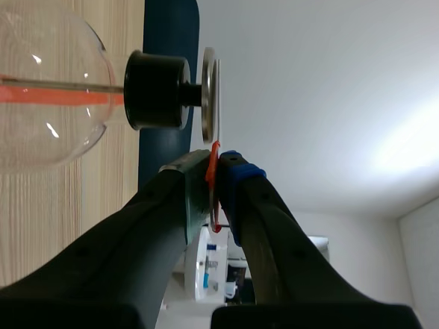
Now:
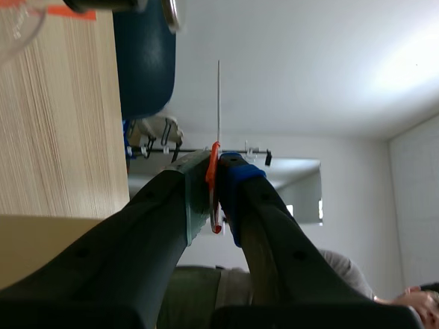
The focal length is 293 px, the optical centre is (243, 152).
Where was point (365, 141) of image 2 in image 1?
[373, 219]
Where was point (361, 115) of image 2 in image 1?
[367, 193]
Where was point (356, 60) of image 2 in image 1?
[358, 141]
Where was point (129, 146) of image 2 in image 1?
hidden
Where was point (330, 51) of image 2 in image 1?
[333, 133]
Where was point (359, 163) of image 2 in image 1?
[368, 242]
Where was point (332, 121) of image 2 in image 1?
[338, 198]
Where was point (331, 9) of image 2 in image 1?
[332, 97]
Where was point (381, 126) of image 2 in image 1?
[388, 204]
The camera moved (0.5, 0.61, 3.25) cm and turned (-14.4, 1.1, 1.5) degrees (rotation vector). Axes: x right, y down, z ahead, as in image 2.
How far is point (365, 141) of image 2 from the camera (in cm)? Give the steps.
Match in image 1: (373, 219)
Lens distortion: small
Corrected for the turn = (373, 219) rotated by (14.4, -1.1, -1.5) degrees = (364, 141)
Disparity in x = 364 - 365 = -1 px, too small to triangulate
Estimated depth ~ 254.0 cm
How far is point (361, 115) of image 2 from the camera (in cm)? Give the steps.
Match in image 1: (367, 193)
Lens distortion: small
Corrected for the turn = (367, 193) rotated by (14.4, -1.1, -1.5) degrees = (360, 116)
Disparity in x = 360 - 361 = -1 px, too small to triangulate
Estimated depth ~ 207.4 cm
